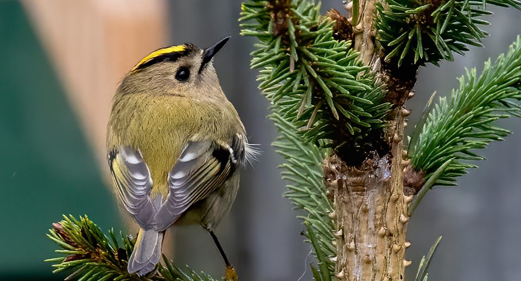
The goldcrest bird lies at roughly 306 mm from the camera.
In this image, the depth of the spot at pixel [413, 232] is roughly 355 mm.
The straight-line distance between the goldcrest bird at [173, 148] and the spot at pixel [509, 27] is 139 mm.
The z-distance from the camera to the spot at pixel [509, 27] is 345 mm.
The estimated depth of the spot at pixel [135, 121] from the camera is 320 mm.
